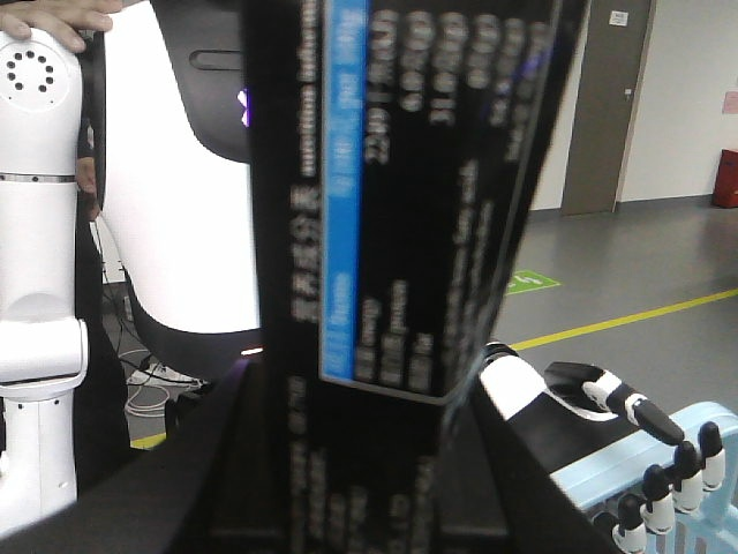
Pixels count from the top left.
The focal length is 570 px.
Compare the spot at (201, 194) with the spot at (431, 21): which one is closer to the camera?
Measured from the camera, the closer of the spot at (201, 194) and the spot at (431, 21) is the spot at (431, 21).
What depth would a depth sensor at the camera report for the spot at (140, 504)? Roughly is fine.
The distance from the camera to the spot at (140, 504) comes out to 0.07 m.
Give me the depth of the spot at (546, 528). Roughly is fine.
The camera depth at the spot at (546, 528) is 0.07 m.
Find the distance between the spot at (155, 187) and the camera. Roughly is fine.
In this image, the depth of the spot at (155, 187) is roughly 0.59 m.
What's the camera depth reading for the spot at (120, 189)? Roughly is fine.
The distance from the camera to the spot at (120, 189) is 0.60 m.
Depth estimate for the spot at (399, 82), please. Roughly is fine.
The spot at (399, 82) appears at a camera distance of 0.05 m.
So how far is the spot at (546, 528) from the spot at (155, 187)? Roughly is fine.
Going straight from the spot at (546, 528) to the spot at (155, 187) covers 0.58 m.
